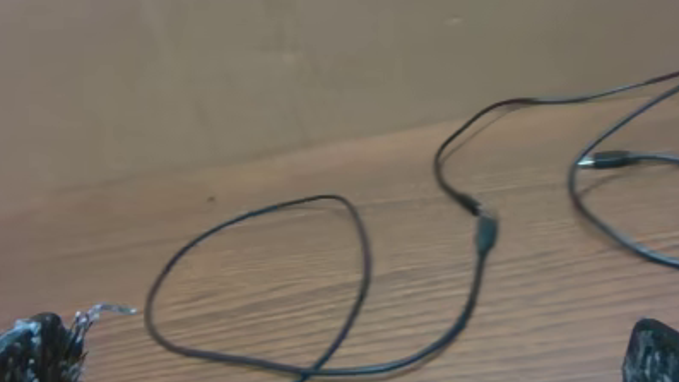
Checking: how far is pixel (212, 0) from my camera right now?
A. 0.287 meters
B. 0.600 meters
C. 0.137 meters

B

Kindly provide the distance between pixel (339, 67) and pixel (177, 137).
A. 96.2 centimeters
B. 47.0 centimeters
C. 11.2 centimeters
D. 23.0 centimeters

D

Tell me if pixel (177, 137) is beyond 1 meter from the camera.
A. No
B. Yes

A

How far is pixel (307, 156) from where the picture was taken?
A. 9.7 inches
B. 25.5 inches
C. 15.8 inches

B

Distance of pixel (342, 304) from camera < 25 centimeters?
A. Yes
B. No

B

